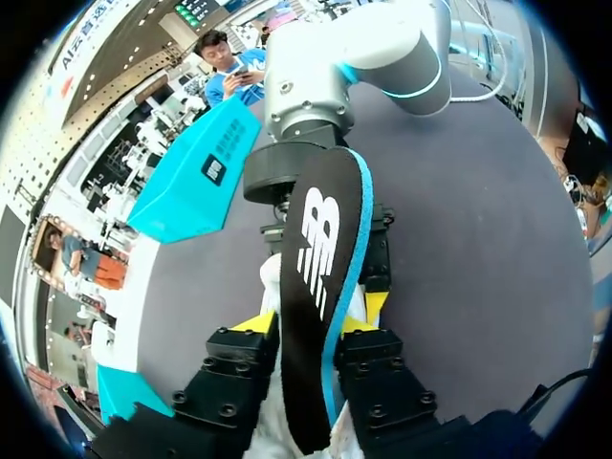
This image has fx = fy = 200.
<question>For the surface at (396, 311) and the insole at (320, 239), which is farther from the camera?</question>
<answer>The farther one is the surface at (396, 311).</answer>
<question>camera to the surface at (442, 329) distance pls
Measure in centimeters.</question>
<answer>Roughly 15.0 cm from the viewpoint.</answer>
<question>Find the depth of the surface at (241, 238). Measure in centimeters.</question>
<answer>Depth: 33.9 cm.</answer>
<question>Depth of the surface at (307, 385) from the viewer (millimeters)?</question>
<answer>Close to 82 mm.</answer>
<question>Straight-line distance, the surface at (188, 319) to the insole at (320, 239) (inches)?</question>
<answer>Around 14.1 in.</answer>
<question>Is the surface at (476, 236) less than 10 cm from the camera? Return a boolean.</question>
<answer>false</answer>
